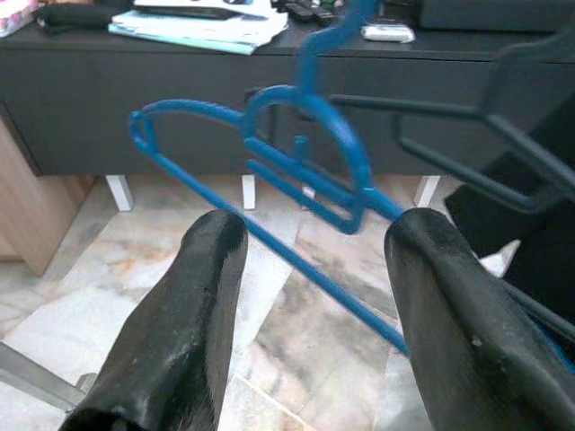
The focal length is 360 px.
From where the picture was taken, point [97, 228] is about 40 in away.
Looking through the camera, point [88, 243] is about 38 in away.
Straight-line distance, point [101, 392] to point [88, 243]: 40 in.
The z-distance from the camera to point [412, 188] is 45 in.
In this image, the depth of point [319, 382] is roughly 29 in.
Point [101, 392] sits 3 in from the camera.
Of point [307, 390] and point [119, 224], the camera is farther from point [119, 224].
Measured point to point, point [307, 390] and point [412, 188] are 28 in apart.
